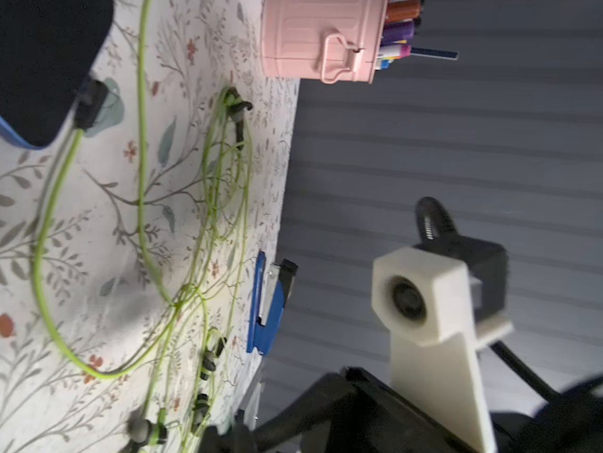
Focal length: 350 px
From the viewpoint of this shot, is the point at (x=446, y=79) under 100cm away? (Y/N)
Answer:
Y.
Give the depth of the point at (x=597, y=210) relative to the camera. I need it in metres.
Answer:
Approx. 0.712m.
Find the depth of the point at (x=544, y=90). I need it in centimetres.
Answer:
Approx. 71.0cm.
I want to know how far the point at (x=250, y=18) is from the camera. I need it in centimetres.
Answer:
Approx. 32.7cm.
